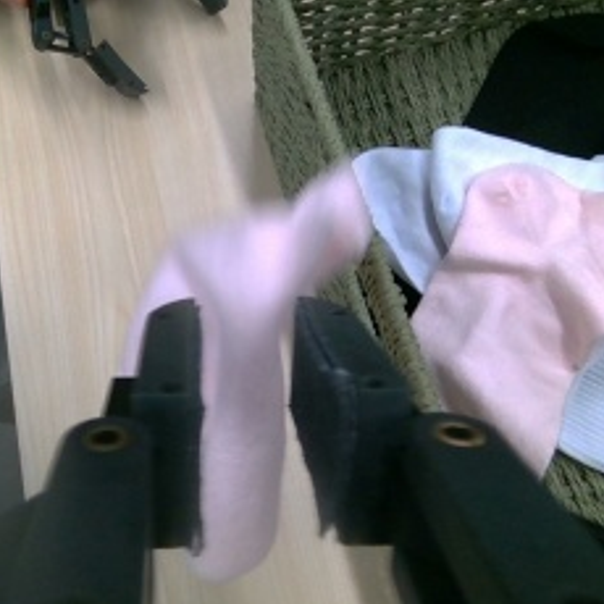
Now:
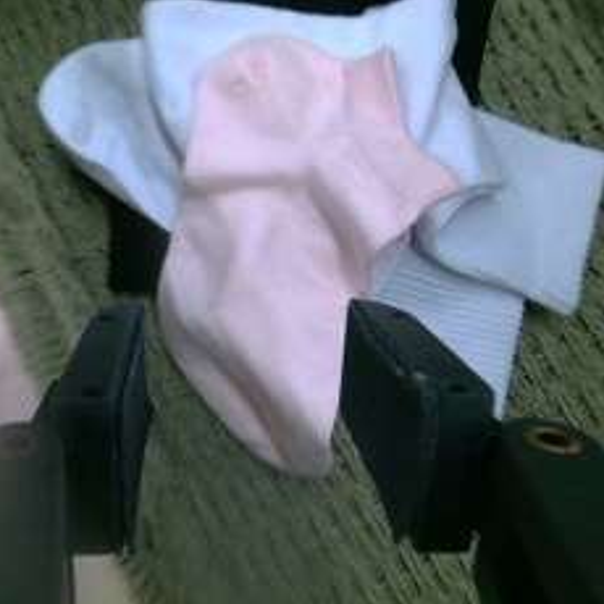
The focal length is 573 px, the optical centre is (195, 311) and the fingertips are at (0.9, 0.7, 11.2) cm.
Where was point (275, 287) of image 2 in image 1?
[506, 349]
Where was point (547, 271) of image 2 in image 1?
out of view
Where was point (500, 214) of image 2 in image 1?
out of view
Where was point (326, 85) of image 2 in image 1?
[566, 207]
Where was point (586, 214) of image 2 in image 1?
out of view
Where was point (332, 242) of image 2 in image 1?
[558, 324]
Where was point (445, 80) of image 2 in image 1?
out of view
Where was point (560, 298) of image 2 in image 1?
out of view
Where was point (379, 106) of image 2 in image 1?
out of view
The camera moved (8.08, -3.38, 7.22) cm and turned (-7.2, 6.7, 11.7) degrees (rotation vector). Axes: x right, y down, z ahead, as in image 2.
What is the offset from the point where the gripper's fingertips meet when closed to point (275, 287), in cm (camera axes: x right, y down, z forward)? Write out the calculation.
Same point in image 1: (506, 349)
Lens distortion: small
With the camera's turn undone = (506, 349) rotated by (7.2, -6.7, -11.7) degrees = (420, 223)
Disparity in x = 420 - 275 = 145 px
Pixels from centre = 420 - 195 = 225 px
Depth = (focal length × move right - pixels from centre × move ahead) / disparity = (573 × 8.08 - 225 × 7.22) / 145 = (4629.84 - 1624.5) / 145 = 3005.34 / 145 = 20.7 cm
Right of the camera = (x - centre x) × depth / focal length = (275 - 195) × 20.7 / 573 = 2.9 cm
Down from the camera = (y - centre y) × depth / focal length = (287 - 311) × 20.7 / 573 = -0.9 cm
Offset = (right, down, depth) - fingertips = (2.9, -0.9, 20.7) - (0.9, 0.7, 11.2) = (2.0, -1.6, 9.5) cm
If I closed now, would that point be between the fingertips? no
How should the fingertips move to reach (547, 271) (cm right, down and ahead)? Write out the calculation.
Same point in image 1: out of view, so can't triangulate
Depth ≈ 21.7 cm
Right of the camera = (x - centre x) × depth / focal length = (547 - 195) × 21.7 / 573 = 13.3 cm
Down from the camera = (y - centre y) × depth / focal length = (271 - 311) × 21.7 / 573 = -1.5 cm
Offset = (right, down, depth) - fingertips = (13.3, -1.5, 21.7) - (0.9, 0.7, 11.2) = (12.4, -2.2, 10.5) cm
If I closed now, would that point be between the fingertips? no
